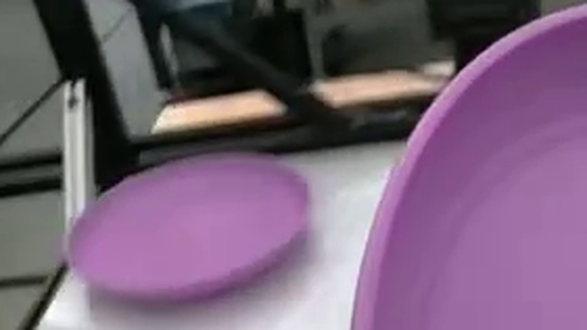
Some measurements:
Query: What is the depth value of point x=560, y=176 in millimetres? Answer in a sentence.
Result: The camera is 155 mm from point x=560, y=176.
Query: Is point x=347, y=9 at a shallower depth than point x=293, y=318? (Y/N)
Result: N.
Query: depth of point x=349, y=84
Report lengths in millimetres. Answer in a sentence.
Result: I'd say 743 mm.
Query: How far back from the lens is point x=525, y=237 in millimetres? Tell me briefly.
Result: Estimated at 148 mm.
